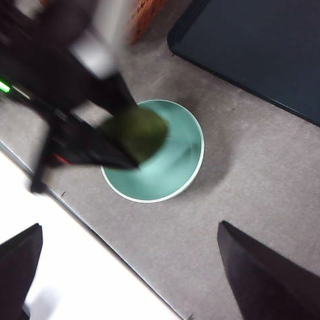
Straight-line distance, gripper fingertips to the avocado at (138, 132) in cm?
12.5
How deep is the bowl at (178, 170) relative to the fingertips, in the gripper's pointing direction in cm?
23.9
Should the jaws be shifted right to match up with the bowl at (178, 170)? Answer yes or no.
yes
